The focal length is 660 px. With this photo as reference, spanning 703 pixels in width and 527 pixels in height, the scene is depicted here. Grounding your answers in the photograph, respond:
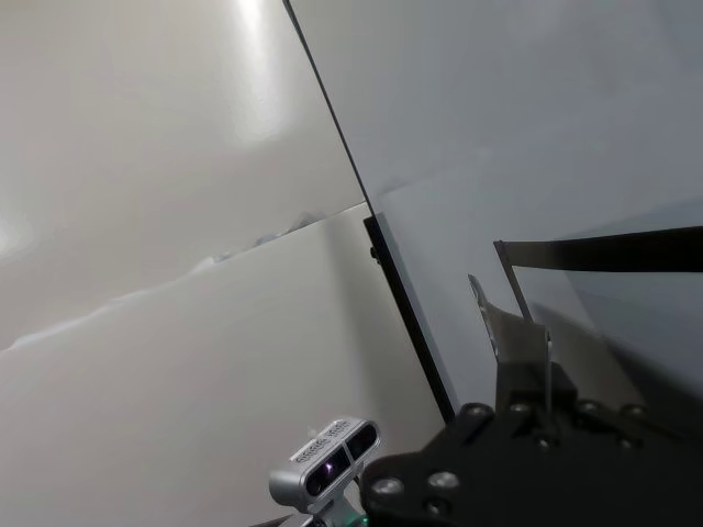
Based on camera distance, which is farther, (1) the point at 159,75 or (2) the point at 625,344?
(1) the point at 159,75

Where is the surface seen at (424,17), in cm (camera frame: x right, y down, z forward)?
(3.7, -15.0, 39.4)

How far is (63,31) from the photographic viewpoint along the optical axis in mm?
1178

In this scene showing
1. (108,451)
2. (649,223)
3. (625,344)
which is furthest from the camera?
(108,451)

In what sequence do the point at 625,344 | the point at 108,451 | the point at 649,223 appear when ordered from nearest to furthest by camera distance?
the point at 649,223
the point at 625,344
the point at 108,451

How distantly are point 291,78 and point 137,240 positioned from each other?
15.31 inches

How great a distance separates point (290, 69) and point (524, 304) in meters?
0.88

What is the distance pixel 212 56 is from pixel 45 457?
71.9 cm

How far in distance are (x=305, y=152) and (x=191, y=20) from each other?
0.31 metres

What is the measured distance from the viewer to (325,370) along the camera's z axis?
1.06 meters

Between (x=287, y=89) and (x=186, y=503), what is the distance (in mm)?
711

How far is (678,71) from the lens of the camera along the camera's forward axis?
0.650 feet

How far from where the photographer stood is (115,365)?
3.494ft

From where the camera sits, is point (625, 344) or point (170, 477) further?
point (170, 477)

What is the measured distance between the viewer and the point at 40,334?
43.23 inches

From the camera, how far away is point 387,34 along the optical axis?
48.2 centimetres

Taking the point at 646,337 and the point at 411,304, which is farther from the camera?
the point at 411,304

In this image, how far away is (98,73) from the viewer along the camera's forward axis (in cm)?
117.1

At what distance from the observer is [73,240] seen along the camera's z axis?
1143 mm

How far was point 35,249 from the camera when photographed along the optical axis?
1.14 meters

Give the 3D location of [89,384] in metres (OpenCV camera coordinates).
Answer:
(-0.431, 0.178, 1.062)

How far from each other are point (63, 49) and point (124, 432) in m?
0.67

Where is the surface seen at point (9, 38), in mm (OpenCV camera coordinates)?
(-619, -411, 1176)
